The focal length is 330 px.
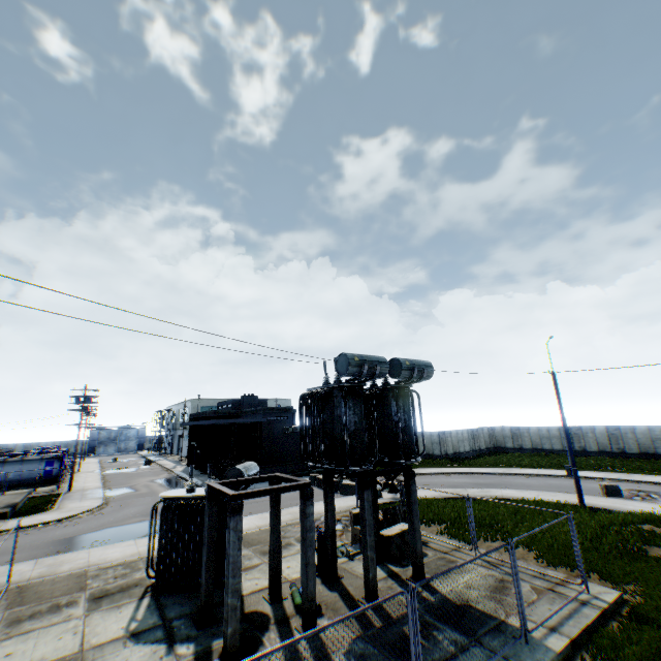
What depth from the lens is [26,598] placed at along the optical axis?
11.2m

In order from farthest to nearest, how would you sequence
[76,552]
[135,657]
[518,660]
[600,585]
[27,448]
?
1. [27,448]
2. [76,552]
3. [600,585]
4. [135,657]
5. [518,660]

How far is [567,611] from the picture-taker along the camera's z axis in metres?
9.16

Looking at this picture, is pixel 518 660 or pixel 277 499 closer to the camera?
pixel 518 660

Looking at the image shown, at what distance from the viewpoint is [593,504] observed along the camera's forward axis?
19297 millimetres

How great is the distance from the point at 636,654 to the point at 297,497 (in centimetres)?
2096

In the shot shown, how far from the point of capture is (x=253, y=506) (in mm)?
23094

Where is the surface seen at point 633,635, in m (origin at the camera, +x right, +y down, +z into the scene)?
(7.20, 7.25, 7.85)

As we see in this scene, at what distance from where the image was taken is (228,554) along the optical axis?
820 centimetres

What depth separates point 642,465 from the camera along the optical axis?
29.6m

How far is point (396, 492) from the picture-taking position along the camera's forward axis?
24.1 m

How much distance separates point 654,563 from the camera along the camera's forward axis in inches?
441

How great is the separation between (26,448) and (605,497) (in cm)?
9667

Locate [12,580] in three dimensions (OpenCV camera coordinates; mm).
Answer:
(-12094, 9538, 12586)

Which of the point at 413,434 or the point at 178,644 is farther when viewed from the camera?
the point at 413,434

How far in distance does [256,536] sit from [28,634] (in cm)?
877

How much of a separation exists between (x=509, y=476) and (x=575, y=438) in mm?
16990

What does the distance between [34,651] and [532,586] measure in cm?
1423

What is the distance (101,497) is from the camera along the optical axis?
27.5 m

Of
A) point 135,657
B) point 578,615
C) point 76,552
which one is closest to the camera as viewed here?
point 135,657

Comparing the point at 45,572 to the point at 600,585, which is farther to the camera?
the point at 45,572

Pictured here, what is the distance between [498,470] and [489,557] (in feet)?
73.0

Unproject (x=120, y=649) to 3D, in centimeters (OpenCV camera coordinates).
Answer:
(-536, 812, 842)
